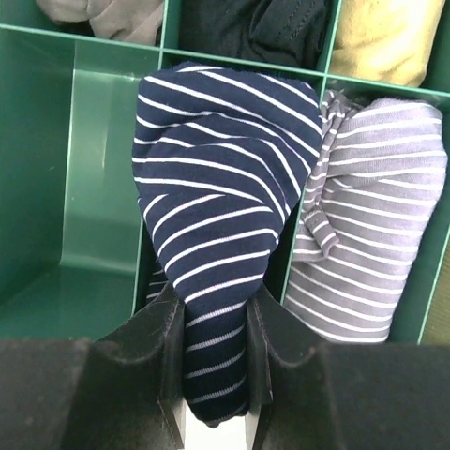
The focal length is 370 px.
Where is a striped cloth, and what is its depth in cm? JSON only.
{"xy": [228, 140], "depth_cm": 11.1}
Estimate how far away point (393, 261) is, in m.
0.151
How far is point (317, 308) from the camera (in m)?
0.164
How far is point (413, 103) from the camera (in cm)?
13.8
